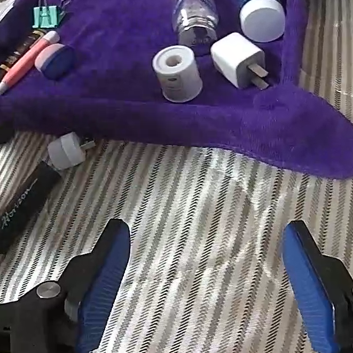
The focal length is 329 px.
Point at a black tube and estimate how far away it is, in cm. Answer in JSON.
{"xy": [24, 207], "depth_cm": 20.8}
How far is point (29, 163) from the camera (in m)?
0.242
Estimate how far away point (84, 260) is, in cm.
8.7
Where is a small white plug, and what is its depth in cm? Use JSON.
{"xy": [67, 151], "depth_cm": 21.6}
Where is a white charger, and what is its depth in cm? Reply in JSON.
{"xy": [240, 60], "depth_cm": 21.4}
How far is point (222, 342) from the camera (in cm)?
15.1
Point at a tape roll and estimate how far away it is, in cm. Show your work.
Pixel: (177, 67)
Edge pixels: (158, 81), (197, 67)
Apparent size = sqrt((197 - 158)^2 + (81 - 67)^2) = 41 px
Actual size: about 2.8 cm
Distance from the camera = focal length * actual size / apparent size = 329 * 2.8 / 41 = 22.5 cm
